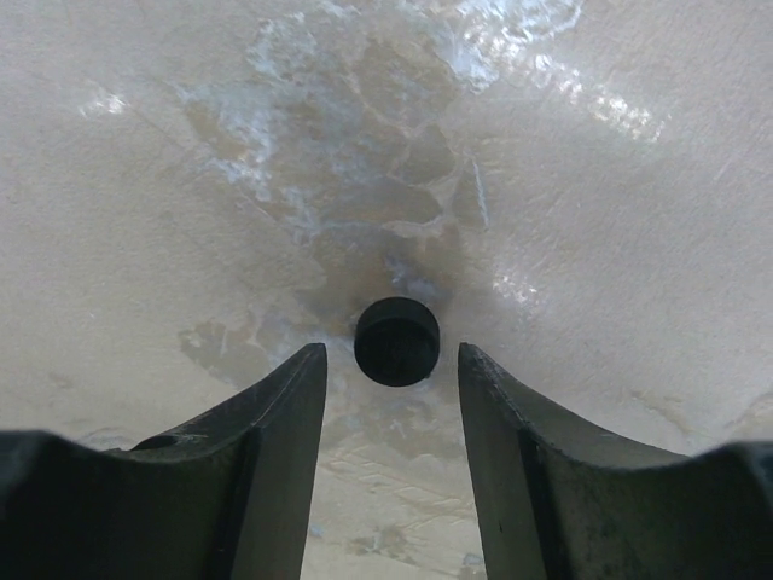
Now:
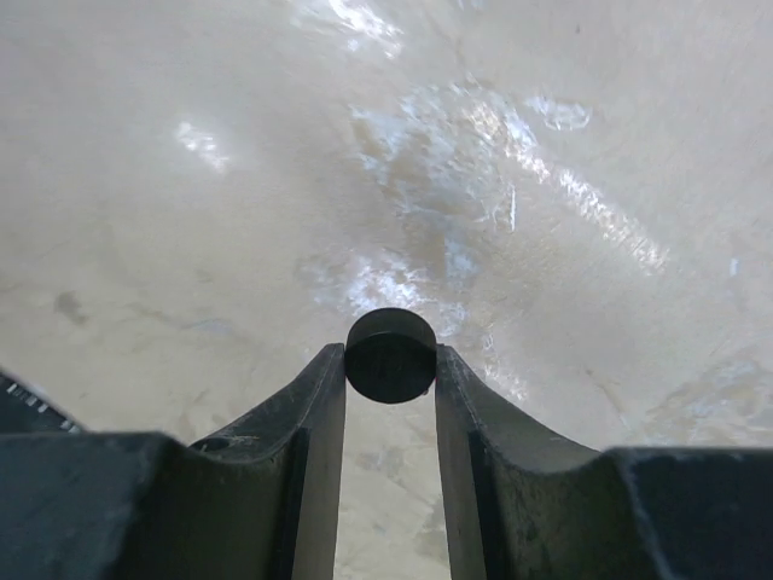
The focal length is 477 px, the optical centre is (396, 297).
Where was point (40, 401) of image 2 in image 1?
out of view
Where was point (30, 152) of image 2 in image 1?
out of view
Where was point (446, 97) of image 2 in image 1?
[323, 29]
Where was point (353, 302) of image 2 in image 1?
hidden
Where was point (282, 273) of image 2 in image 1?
[165, 356]
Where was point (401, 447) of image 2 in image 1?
[399, 524]
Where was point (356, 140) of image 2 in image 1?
[201, 139]
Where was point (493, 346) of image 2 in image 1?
hidden
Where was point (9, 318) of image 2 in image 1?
out of view
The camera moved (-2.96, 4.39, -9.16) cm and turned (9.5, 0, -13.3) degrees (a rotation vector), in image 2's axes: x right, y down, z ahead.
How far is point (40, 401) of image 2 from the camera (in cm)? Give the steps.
Match in image 1: out of view, so can't triangulate
Depth: about 30.8 cm
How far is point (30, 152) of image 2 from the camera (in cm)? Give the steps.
Match in image 1: out of view, so can't triangulate
Depth: about 26.5 cm
